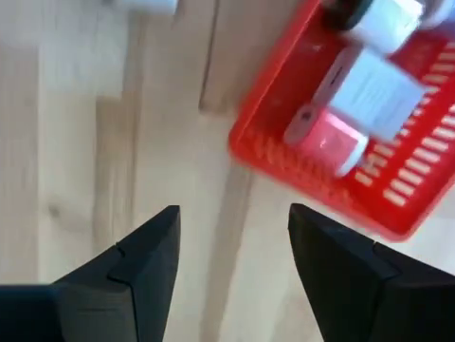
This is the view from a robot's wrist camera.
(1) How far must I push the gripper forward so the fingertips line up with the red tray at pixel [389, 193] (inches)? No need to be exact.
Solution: The fingertips would draw even with the red tray at pixel [389, 193] after a forward move of 2in.
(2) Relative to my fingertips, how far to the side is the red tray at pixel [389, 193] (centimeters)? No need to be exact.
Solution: The left/right gap between the gripper fingers and the red tray at pixel [389, 193] measures 9cm to the right.
